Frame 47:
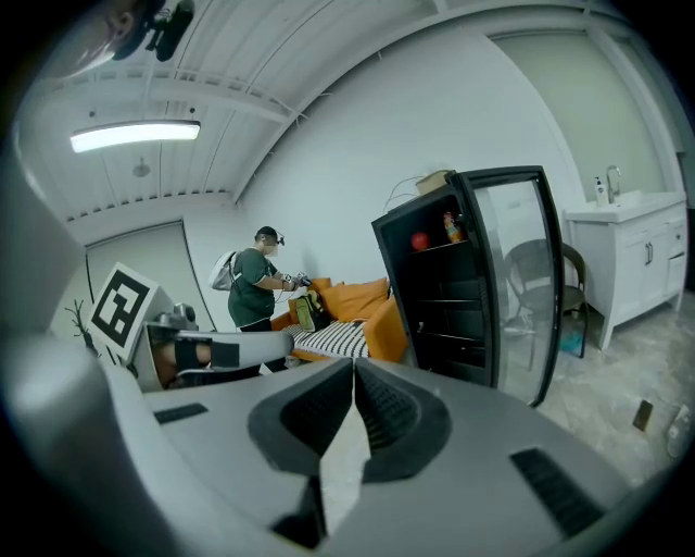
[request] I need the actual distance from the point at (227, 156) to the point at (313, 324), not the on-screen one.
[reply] around 266 centimetres
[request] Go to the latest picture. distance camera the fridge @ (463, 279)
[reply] around 68 centimetres
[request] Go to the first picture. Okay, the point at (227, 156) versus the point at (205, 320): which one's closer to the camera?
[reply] the point at (227, 156)
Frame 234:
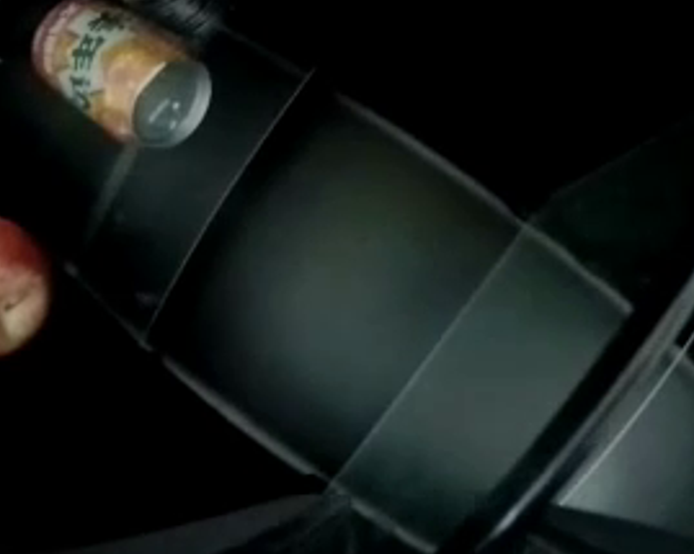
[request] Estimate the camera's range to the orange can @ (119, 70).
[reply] around 17 centimetres
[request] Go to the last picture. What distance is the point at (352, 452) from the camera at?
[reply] around 30 centimetres
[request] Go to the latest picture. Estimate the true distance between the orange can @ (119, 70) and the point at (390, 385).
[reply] around 26 centimetres
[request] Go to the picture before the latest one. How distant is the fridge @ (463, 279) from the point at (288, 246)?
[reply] around 200 centimetres
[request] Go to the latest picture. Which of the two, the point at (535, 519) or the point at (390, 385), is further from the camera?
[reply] the point at (390, 385)
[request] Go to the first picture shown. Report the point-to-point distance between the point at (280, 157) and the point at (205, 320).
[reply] around 264 centimetres
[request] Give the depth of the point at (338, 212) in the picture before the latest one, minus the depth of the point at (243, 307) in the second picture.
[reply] 121 centimetres
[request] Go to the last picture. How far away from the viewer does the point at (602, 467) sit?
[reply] around 25 centimetres
